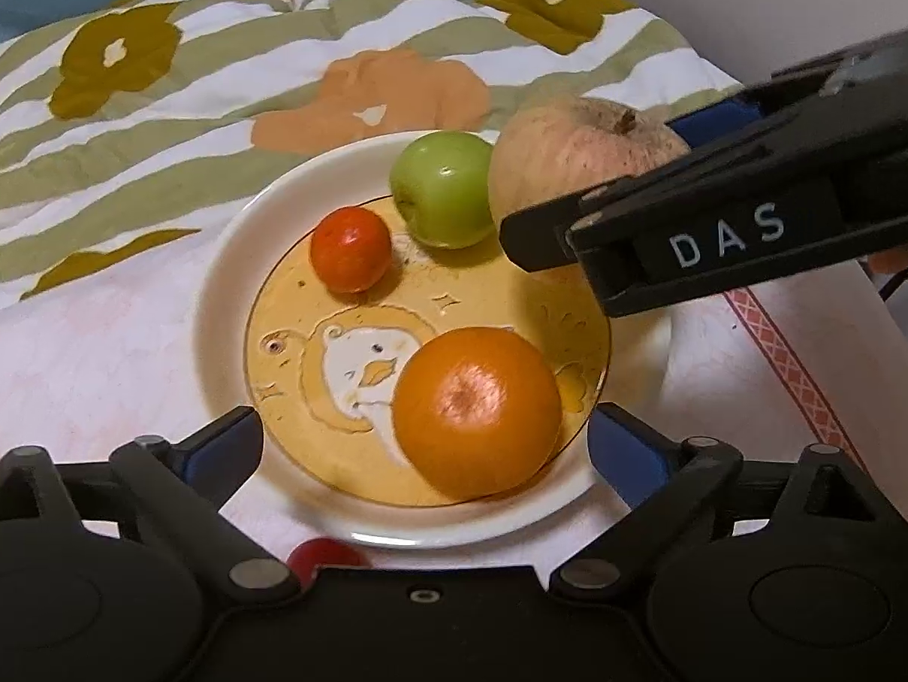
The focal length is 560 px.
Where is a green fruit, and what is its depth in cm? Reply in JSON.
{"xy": [441, 175], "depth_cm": 23.7}
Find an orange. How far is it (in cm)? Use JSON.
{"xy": [474, 395], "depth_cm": 17.4}
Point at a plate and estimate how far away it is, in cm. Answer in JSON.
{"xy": [349, 175], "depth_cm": 27.7}
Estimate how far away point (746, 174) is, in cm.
7.5
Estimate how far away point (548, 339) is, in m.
0.234
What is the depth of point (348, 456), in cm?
21.0
